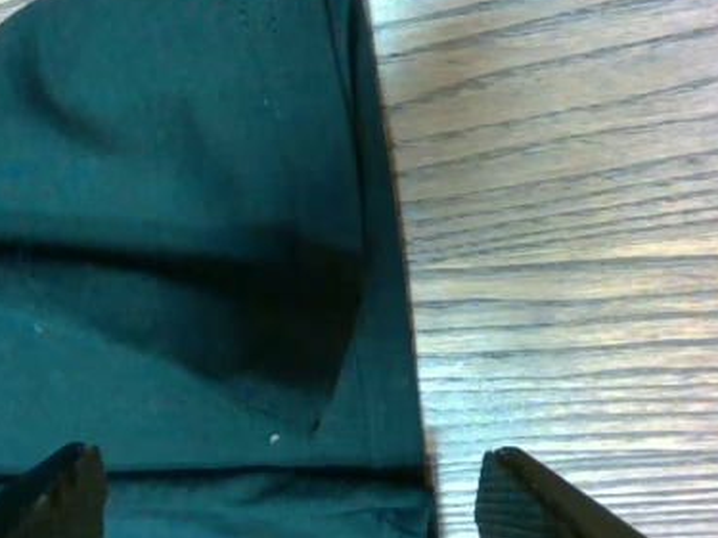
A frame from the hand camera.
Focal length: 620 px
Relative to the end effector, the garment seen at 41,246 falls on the left.
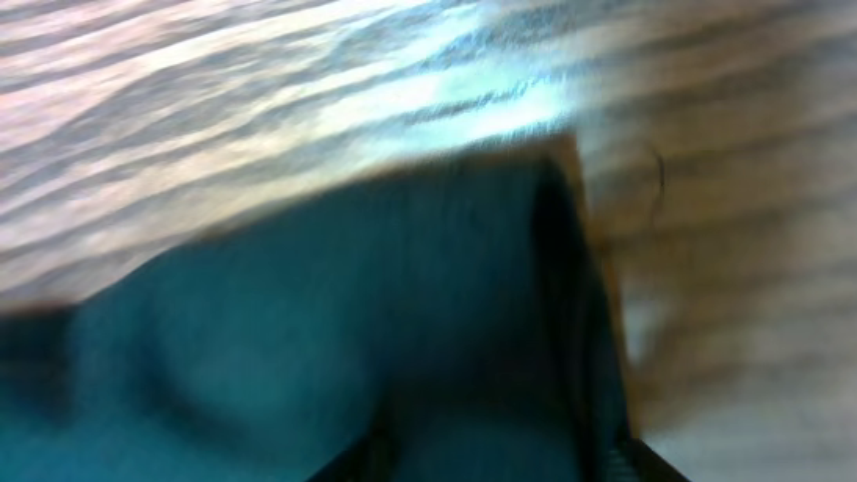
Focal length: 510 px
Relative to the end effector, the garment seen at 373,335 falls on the left.
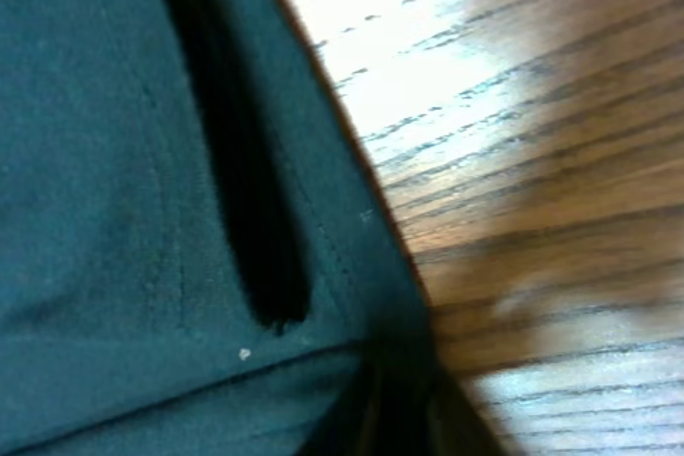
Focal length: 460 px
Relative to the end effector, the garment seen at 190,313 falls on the left.
